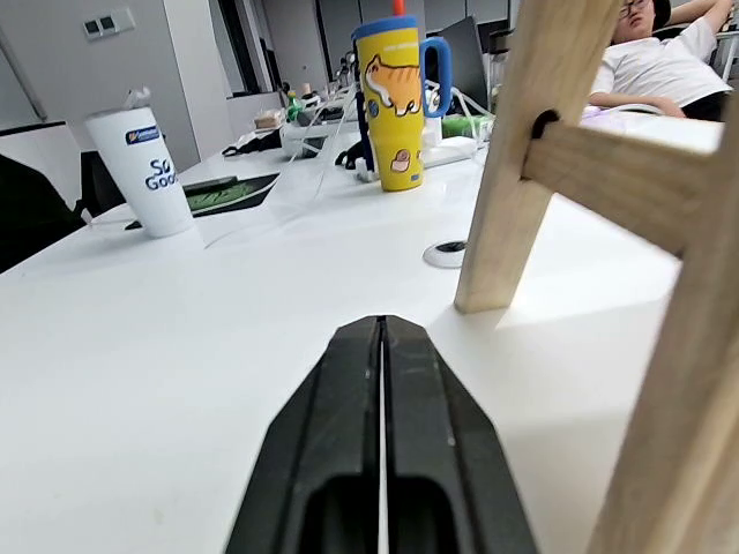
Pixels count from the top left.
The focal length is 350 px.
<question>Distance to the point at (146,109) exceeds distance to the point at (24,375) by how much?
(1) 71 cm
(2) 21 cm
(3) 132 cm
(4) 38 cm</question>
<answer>(2)</answer>
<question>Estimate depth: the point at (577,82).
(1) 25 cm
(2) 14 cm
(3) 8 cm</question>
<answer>(2)</answer>
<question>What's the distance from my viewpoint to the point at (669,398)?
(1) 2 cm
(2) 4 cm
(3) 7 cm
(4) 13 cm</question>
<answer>(3)</answer>
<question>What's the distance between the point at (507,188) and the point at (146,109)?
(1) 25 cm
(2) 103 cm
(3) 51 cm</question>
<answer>(3)</answer>
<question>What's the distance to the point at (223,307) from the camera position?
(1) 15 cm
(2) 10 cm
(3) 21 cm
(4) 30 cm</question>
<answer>(4)</answer>
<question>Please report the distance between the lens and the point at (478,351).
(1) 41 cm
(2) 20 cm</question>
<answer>(2)</answer>
